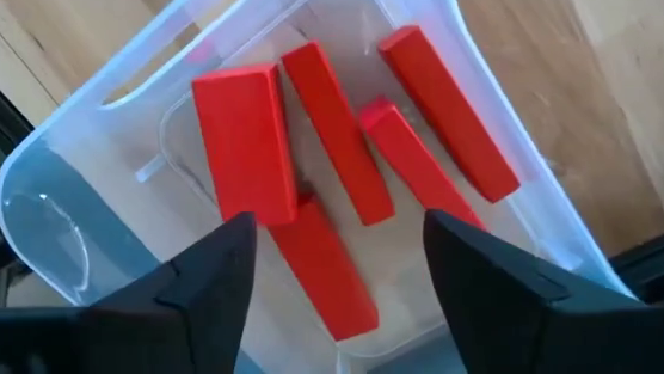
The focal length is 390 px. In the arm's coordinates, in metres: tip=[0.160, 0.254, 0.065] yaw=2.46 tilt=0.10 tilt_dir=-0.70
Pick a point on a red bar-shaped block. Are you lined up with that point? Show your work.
Red bar-shaped block: pixel (407, 50)
Spot straight below the gripper: (346, 154)
Gap right in the picture ~ 0.022 m
Gap up in the picture ~ 0.042 m
Picture right, in the arm's axes = (cos(yaw), sin(yaw)) = (cos(2.46), sin(2.46)) = (-0.777, 0.630)
Picture up, in the arm's axes = (-sin(yaw), cos(yaw)) = (-0.630, -0.777)
Move = gap right * picture right + gap up * picture up = 0.022 * (-0.777, 0.630) + 0.042 * (-0.630, -0.777) = (-0.044, -0.019) m
Target = tip + move = (0.160, 0.254) + (-0.044, -0.019) = (0.116, 0.235) m
Distance to move = sqrt((-0.044)**2 + (-0.019)**2) = 0.048 m
Lined up (within 0.02 m)? 0.048 >= 0.02, so no
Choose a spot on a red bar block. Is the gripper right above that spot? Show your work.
Red bar block: pixel (308, 241)
Spot straight below the gripper: (346, 154)
Gap right in the picture ~ -0.015 m
Gap up in the picture ~ -0.043 m
Picture right, in the arm's axes = (cos(yaw), sin(yaw)) = (cos(2.46), sin(2.46)) = (-0.777, 0.630)
Picture up, in the arm's axes = (-sin(yaw), cos(yaw)) = (-0.630, -0.777)
Move = gap right * picture right + gap up * picture up = -0.015 * (-0.777, 0.630) + (-0.043) * (-0.630, -0.777) = (0.039, 0.024) m
Target = tip + move = (0.160, 0.254) + (0.039, 0.024) = (0.199, 0.278) m
Distance to move = sqrt(0.039**2 + 0.024**2) = 0.046 m
Lined up (within 0.02 m)? 0.046 >= 0.02, so no
